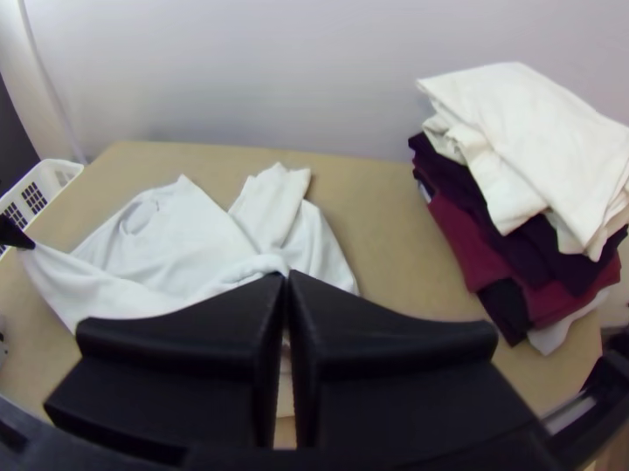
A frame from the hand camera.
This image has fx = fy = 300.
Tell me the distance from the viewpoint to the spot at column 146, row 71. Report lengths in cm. 61.6
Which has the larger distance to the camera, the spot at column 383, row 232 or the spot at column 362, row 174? spot at column 362, row 174
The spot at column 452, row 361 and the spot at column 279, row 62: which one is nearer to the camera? spot at column 452, row 361
